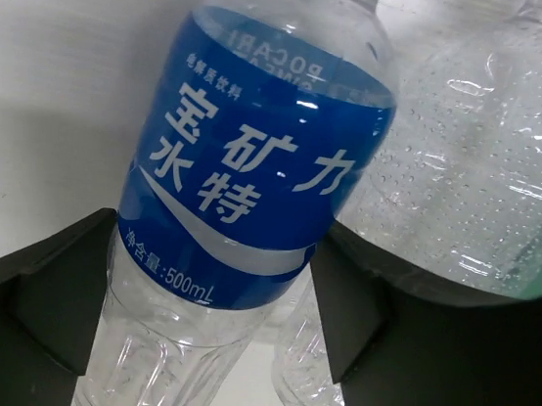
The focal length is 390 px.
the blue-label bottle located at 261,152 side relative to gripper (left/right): Right
